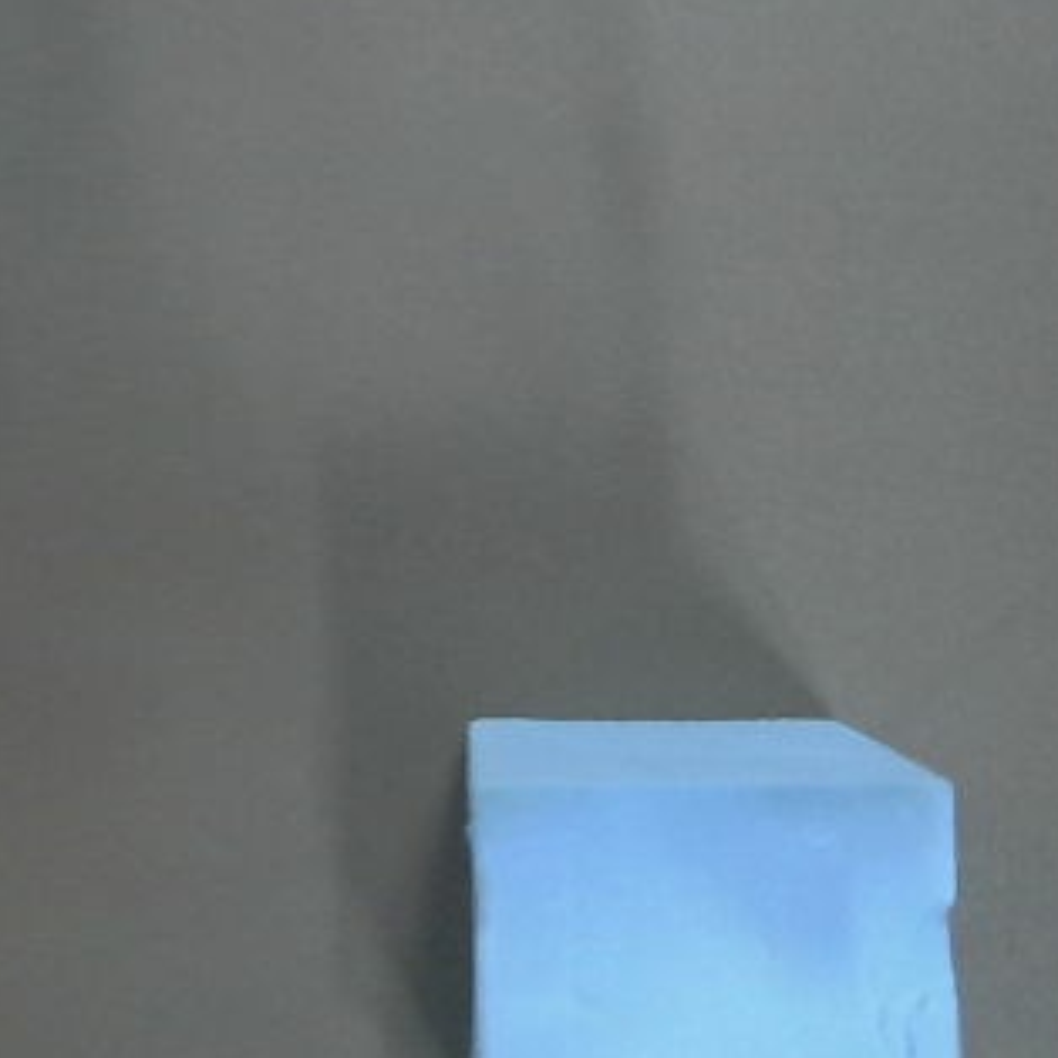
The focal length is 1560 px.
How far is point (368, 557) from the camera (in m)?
0.274
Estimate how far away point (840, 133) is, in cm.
28.3
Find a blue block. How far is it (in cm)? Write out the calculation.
Location: (709, 901)
Edges: (476, 921), (945, 921)
Size in pixels = 945 - 476 = 469 px
Physical size ≈ 6.4 cm
Distance = focal length · physical size / size in pixels = 1560 · 6.4 / 469 = 21.3 cm
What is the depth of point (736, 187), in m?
0.281
